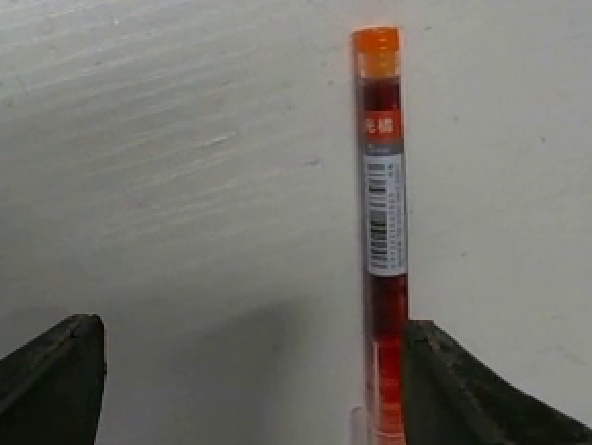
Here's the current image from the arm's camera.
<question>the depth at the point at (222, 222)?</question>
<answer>18.5 centimeters.</answer>
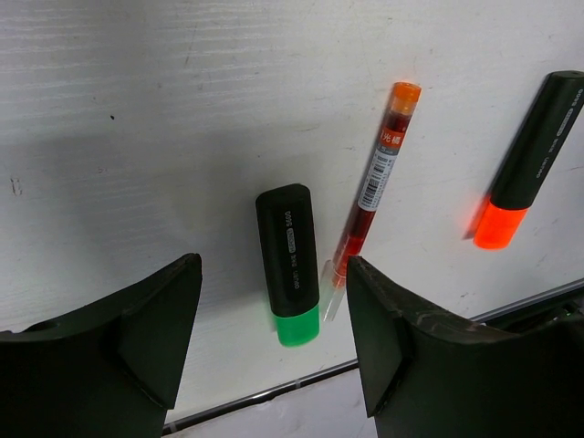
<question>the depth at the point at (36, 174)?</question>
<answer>11.6 centimeters.</answer>
